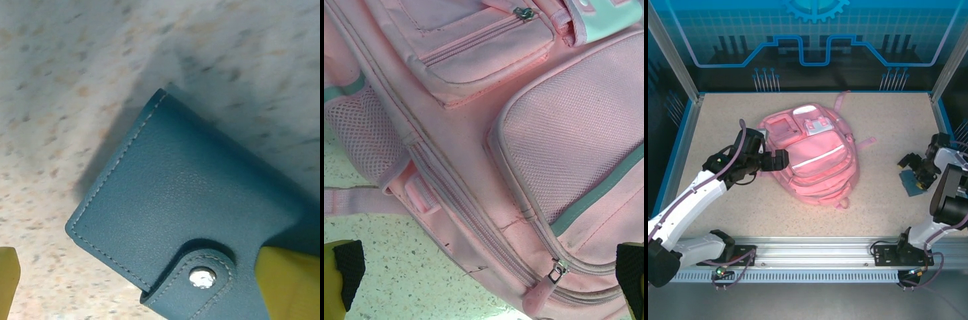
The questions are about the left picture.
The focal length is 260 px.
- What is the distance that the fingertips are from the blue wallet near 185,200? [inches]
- about 1.1 in
